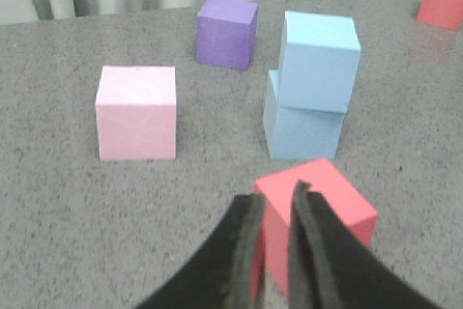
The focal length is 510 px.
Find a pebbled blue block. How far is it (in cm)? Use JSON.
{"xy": [321, 50], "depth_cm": 39.3}
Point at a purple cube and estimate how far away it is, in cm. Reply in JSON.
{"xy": [227, 21], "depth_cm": 55.1}
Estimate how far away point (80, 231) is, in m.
0.370
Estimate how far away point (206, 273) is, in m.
0.081
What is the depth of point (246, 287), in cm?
8.1
